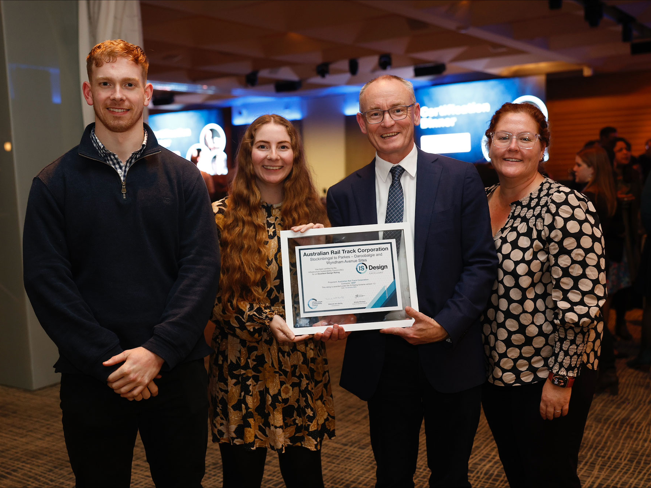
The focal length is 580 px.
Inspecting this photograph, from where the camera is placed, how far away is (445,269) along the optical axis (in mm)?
2012

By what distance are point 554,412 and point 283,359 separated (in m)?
0.95

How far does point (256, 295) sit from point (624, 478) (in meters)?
2.24

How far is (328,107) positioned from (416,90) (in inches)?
121

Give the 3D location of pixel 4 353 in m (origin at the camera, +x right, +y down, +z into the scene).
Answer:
(-2.53, 0.86, 4.53)

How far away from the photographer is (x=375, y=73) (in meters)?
10.5

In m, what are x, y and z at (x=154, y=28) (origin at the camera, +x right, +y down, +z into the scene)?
(-2.11, -2.66, 7.13)

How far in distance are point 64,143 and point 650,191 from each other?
15.2 ft

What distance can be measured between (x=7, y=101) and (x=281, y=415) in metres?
3.35

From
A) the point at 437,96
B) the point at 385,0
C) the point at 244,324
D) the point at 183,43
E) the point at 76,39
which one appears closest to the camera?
the point at 244,324

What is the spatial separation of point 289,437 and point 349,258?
0.72 metres

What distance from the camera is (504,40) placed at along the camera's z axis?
7.87 metres

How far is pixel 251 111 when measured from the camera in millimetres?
13573

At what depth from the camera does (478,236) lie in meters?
2.01

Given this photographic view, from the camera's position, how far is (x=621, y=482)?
9.77ft

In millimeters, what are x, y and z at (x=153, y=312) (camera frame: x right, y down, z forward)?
(-539, 217, 1815)

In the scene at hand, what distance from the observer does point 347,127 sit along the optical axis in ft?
43.0

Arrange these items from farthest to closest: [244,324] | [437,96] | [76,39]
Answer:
1. [437,96]
2. [76,39]
3. [244,324]

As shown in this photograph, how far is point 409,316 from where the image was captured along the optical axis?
197cm

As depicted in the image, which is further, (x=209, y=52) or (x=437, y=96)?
(x=437, y=96)

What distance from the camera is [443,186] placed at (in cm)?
205

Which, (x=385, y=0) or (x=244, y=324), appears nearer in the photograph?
(x=244, y=324)

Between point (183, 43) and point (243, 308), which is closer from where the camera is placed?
point (243, 308)
